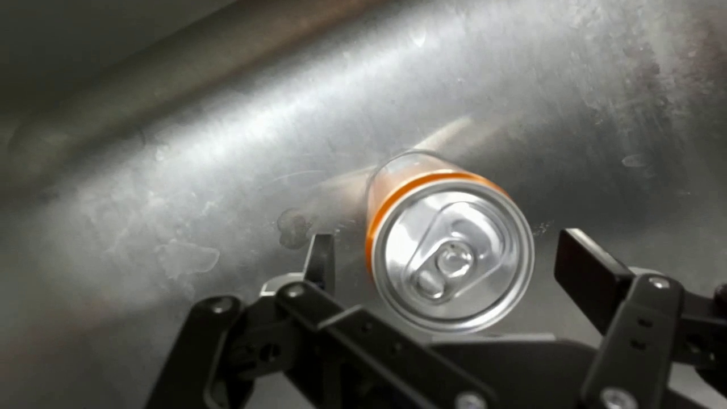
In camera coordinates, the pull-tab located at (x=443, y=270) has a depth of 15.2cm.
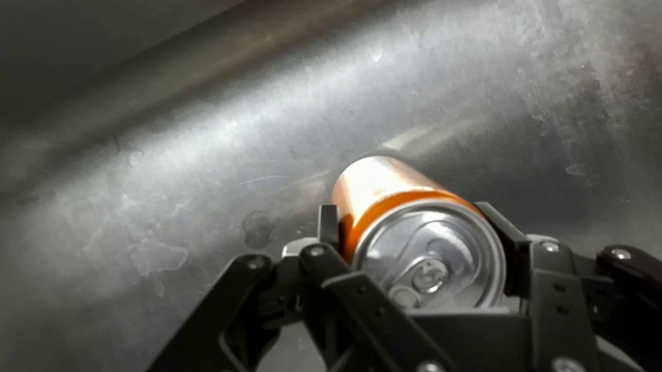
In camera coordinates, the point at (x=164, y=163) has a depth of 23.1cm.
